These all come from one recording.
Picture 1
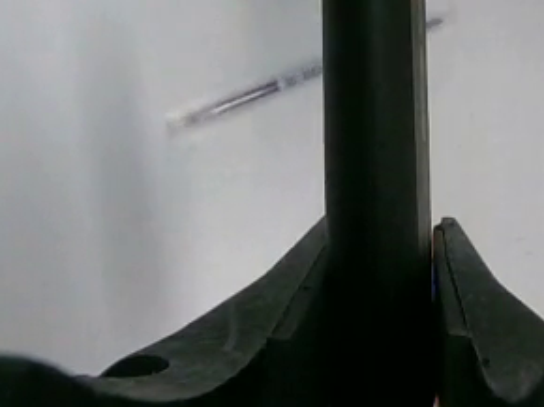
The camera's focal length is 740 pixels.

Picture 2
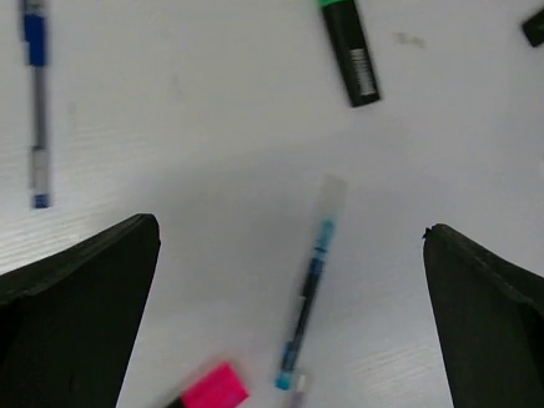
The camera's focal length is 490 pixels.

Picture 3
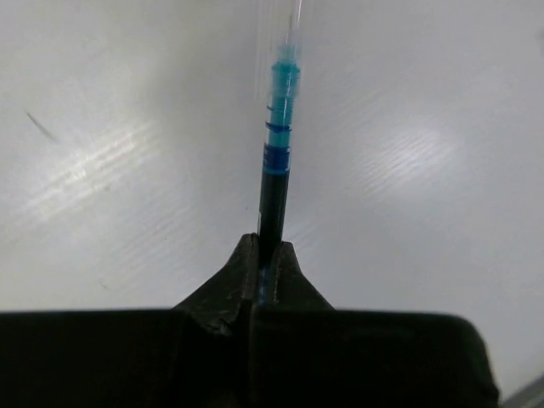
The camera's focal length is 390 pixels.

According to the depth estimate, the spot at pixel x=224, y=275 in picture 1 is 38.5 cm from the camera.
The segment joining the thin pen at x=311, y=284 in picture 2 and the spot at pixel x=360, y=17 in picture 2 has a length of 18.5 cm.
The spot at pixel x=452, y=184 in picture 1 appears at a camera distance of 40.7 cm.
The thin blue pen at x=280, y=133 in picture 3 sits 12.4 cm from the camera.
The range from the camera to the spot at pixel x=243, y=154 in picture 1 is 36.6 cm.
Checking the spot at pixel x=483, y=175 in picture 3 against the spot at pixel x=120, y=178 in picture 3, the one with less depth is the spot at pixel x=120, y=178 in picture 3.
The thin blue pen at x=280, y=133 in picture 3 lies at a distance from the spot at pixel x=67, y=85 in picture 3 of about 12.6 cm.
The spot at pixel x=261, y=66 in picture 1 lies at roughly 35.3 cm from the camera.
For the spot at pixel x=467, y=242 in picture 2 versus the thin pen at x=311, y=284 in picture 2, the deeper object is the thin pen at x=311, y=284 in picture 2.
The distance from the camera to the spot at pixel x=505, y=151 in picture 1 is 41.0 cm.
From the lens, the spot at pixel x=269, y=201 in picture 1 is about 37.8 cm away.
